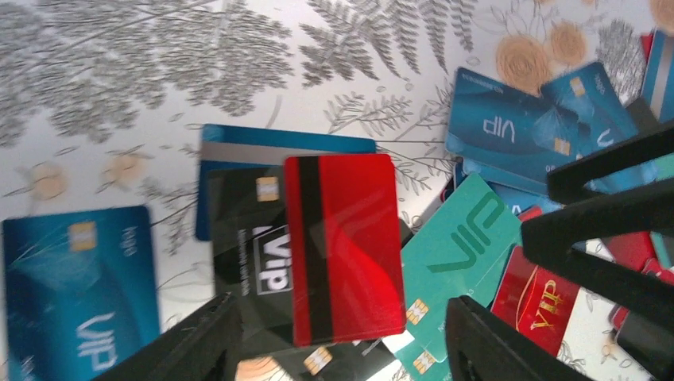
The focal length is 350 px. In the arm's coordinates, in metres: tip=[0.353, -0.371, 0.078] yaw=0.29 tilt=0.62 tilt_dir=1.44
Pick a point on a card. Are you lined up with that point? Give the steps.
Card: at (83, 313)
Where the gripper would land if lowered straight down: (305, 281)
Offset right in the image: about -0.090 m
Offset up in the image: about -0.009 m
Image right, in the arm's axes = (cos(yaw), sin(yaw)) = (cos(0.29), sin(0.29)) = (0.958, 0.286)
Image up, in the arm's axes = (-sin(yaw), cos(yaw)) = (-0.286, 0.958)
Move = offset right * image right + offset up * image up = -0.090 * (0.958, 0.286) + (-0.009) * (-0.286, 0.958) = (-0.084, -0.034) m
Goal = tip + move = (0.353, -0.371) + (-0.084, -0.034) = (0.269, -0.405) m
Length of the move = sqrt((-0.084)^2 + (-0.034)^2) = 0.091 m
Lined up (within 0.02 m)? 0.091 >= 0.02, so no
